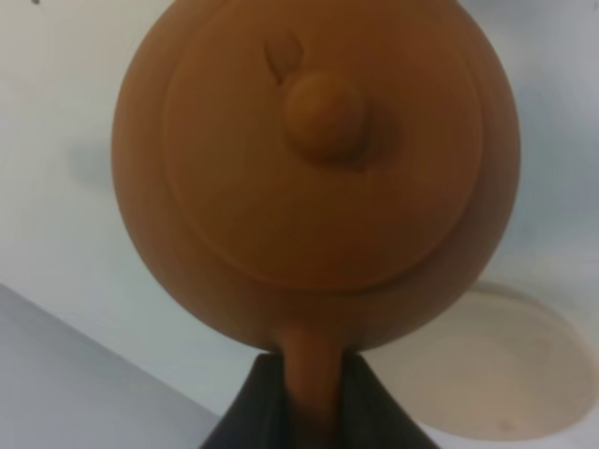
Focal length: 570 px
Pixel (563,223) — depth? (in centimetres) Number only.
Answer: 24.4
How far away does pixel (85,151) sit from the point where this was shot? (in centimetres) Number only.
Answer: 25.7
If I drew a straight line from pixel (306,423) to pixel (96,123), how long would it be? (in centimetres) Number only.
Answer: 19.1
Is the camera more than 30 centimeters away from pixel (96,123)? (yes/no)
Answer: no
Along the viewing direction, how far away is pixel (104,201)? (in centimetres) Number only.
Answer: 27.3
